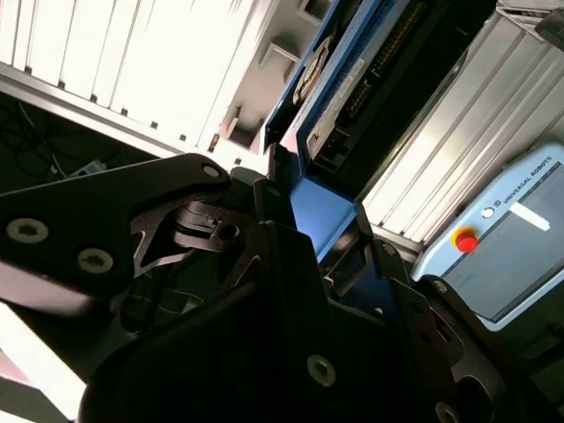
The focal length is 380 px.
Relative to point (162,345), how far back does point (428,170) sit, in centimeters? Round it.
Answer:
47
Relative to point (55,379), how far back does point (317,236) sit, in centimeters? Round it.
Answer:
7
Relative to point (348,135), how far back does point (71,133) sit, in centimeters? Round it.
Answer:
121
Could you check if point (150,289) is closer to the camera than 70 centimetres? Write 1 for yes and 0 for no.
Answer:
0
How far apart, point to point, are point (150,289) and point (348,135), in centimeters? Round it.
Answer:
167
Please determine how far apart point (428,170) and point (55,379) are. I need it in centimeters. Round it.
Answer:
54
